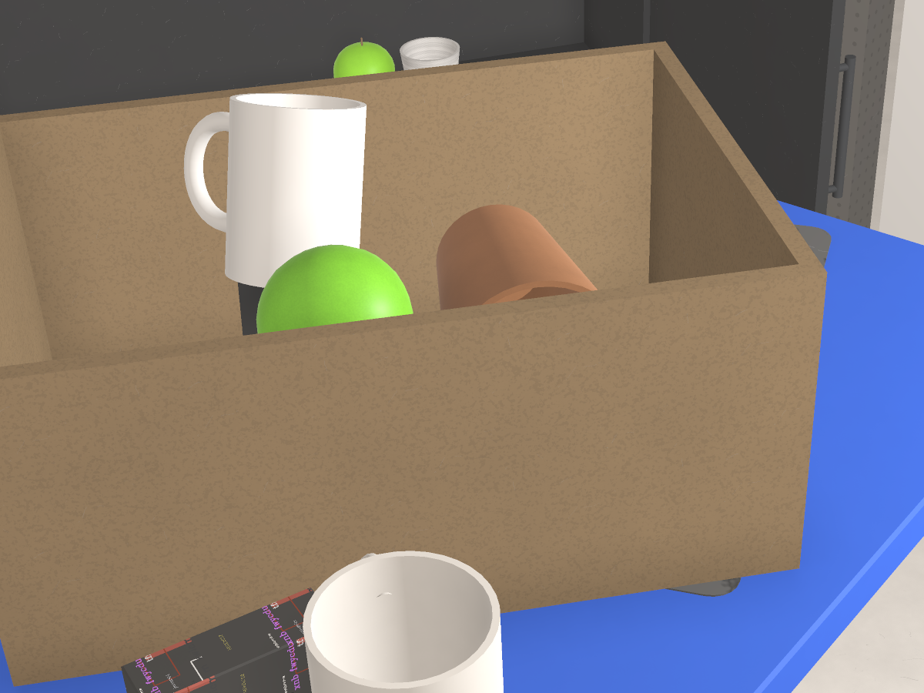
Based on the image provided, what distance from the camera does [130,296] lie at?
92.9cm

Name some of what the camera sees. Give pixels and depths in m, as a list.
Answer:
- mug [282,178]: 0.774 m

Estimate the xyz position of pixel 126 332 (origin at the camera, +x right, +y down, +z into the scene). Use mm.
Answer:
(-197, -8, 942)

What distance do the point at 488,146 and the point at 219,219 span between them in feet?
0.559

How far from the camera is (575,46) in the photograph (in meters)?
2.184

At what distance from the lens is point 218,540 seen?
718 millimetres

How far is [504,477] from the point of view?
726mm

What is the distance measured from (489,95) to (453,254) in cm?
15.2

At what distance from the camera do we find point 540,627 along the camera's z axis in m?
0.764

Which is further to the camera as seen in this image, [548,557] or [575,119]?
[575,119]

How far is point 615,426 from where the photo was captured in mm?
720

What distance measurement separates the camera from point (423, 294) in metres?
0.962

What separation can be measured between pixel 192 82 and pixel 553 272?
144.4cm

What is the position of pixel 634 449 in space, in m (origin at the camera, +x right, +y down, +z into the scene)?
(0.078, 0.047, 0.729)

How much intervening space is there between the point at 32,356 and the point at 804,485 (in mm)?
415

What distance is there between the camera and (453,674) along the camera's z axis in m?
0.583

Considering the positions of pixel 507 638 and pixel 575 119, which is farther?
pixel 575 119

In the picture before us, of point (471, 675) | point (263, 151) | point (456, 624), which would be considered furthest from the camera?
point (263, 151)
